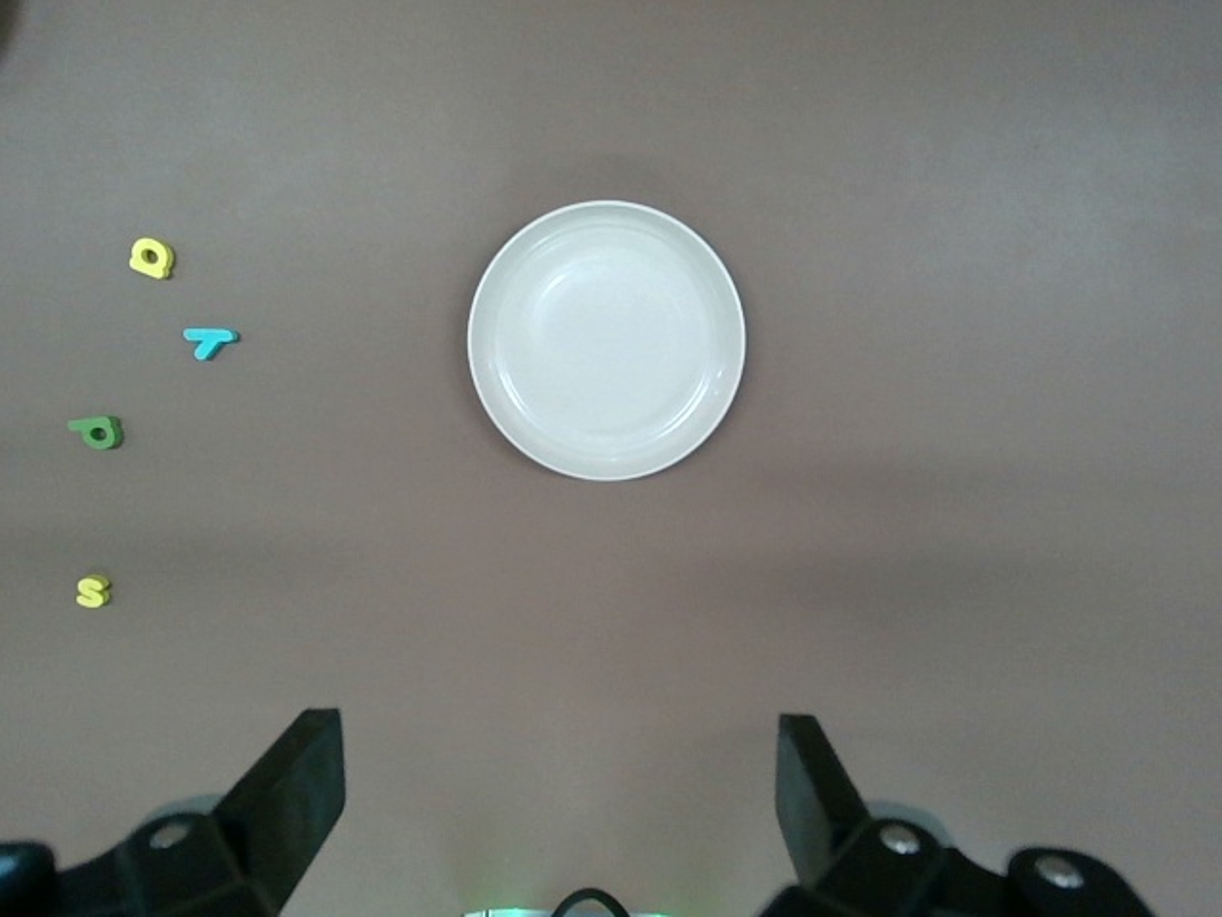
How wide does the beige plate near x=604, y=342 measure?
About 19.8 centimeters.
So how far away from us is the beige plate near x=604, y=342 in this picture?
About 54.6 centimeters.
